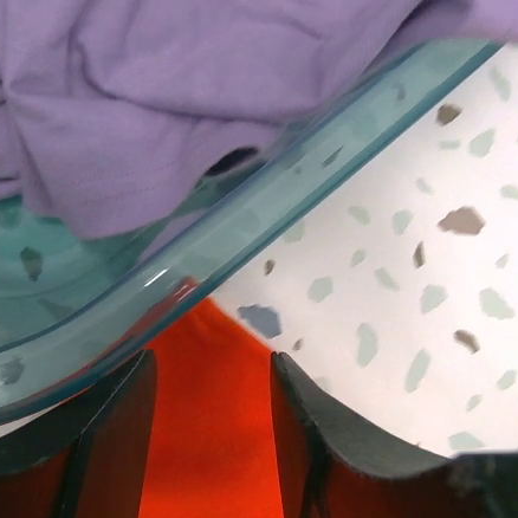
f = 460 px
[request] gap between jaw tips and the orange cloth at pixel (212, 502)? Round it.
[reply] 7 cm
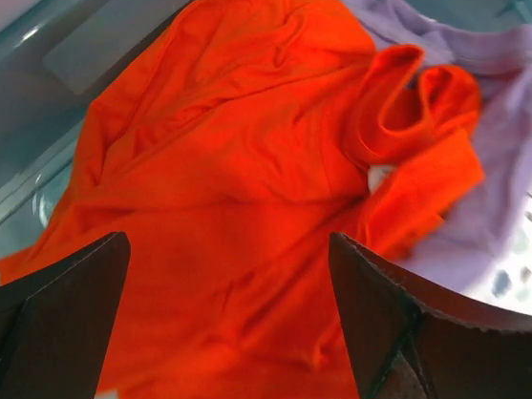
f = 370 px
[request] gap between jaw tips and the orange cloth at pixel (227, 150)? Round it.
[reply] 9 cm
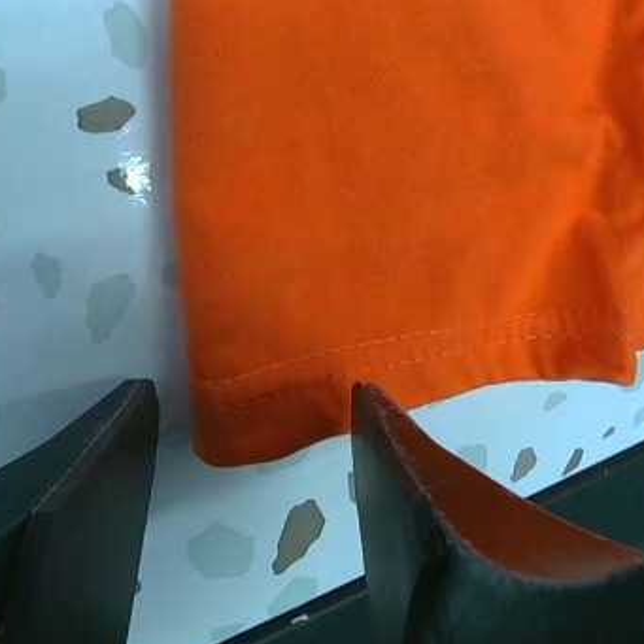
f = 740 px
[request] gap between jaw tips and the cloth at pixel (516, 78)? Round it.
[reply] 9 cm
